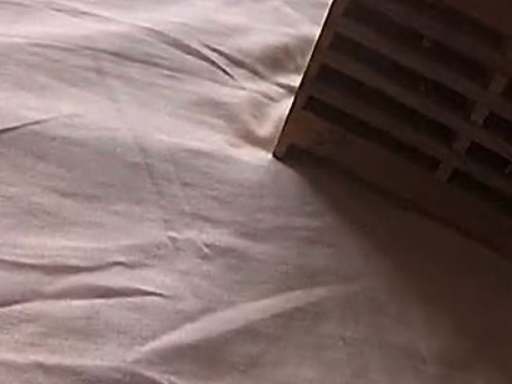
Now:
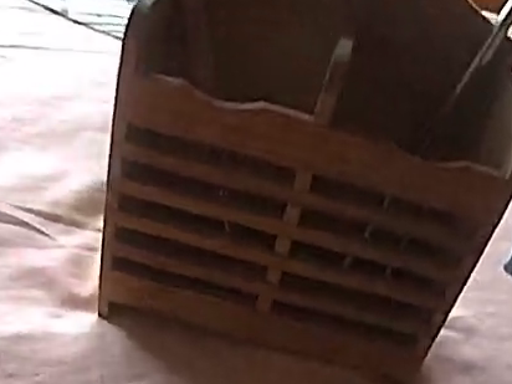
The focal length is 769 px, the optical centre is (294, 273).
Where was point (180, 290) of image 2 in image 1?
[364, 141]
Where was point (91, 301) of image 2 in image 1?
[269, 140]
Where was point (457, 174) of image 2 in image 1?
out of view
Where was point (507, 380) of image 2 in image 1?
out of view
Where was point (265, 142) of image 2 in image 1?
[492, 8]
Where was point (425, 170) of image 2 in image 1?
out of view
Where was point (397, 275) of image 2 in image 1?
out of view
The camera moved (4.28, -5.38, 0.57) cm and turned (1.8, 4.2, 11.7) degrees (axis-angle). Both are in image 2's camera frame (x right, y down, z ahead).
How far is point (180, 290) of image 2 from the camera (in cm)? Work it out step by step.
Match in image 1: (364, 141)
Lens distortion: small
With the camera's turn undone = (364, 141) rotated by (-1.8, -4.2, -11.7) degrees = (282, 160)
Parallax in y = 160 − 290 = -130 px
Pixels from centre = 160 − 273 = -113 px
Depth = (focal length × move down − pixels from centre × move ahead) ÷ parallax = (769 × (-5.38) − (-113) × 0.57) ÷ (-130) = (-4137.22 − (-64.41)) ÷ (-130) = -4072.81 ÷ (-130) = 31.3 cm
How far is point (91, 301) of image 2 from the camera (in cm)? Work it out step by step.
Match in image 1: (269, 140)
Lens distortion: too large to triangulate
Estimated depth ≈ 32.9 cm
